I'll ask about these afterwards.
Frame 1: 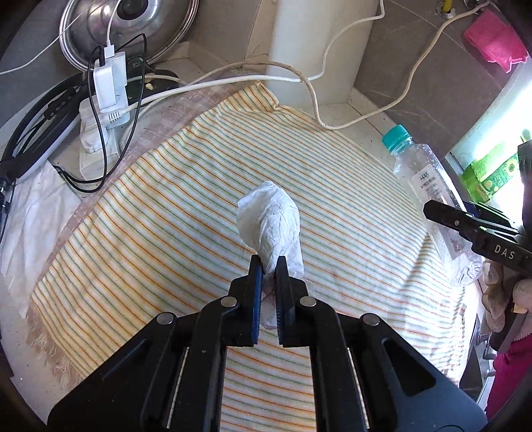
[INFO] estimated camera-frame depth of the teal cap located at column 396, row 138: 17 cm
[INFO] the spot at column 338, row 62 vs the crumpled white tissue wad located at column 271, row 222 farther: the spot at column 338, row 62
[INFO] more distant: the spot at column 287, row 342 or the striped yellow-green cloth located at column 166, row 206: the striped yellow-green cloth located at column 166, row 206
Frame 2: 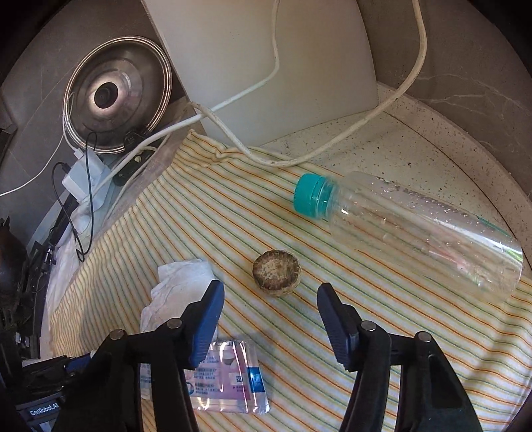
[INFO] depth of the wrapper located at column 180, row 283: 14 cm
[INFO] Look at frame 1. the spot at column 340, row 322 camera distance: 6 cm
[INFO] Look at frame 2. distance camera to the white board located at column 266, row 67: 18 cm
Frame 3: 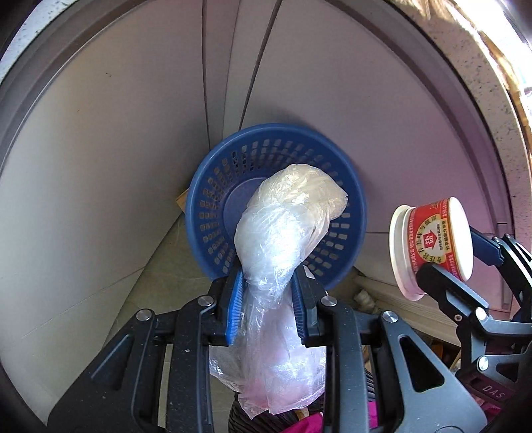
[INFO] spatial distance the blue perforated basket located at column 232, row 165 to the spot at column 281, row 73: 15 cm
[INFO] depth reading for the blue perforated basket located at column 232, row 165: 30 cm
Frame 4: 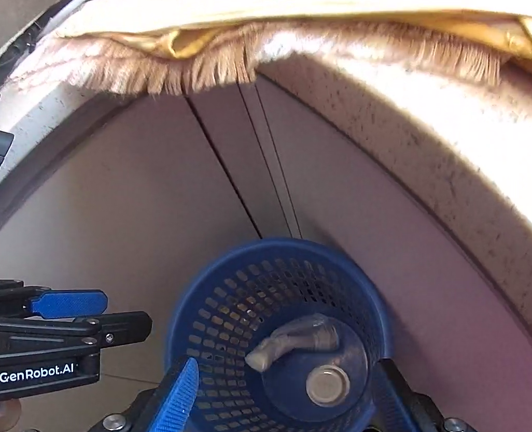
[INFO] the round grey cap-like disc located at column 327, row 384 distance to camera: 44 cm
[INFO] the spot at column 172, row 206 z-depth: 38 cm
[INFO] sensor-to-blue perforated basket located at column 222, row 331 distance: 43 cm
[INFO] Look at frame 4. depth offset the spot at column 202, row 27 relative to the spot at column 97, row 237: -18 cm
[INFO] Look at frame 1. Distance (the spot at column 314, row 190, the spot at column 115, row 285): 24 cm
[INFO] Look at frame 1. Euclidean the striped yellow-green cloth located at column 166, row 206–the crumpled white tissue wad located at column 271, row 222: 12 cm
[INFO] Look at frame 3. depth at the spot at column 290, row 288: 10 cm
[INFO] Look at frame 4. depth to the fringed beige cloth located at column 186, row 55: 16 cm
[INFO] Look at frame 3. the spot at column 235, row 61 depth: 22 cm
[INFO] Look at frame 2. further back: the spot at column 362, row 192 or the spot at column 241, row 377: the spot at column 362, row 192
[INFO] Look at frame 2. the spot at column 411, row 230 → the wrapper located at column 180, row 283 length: 18 cm
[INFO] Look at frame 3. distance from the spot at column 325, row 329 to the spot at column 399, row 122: 20 cm
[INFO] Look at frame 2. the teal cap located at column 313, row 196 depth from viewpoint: 14 cm
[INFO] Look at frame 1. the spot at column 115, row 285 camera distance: 13 cm
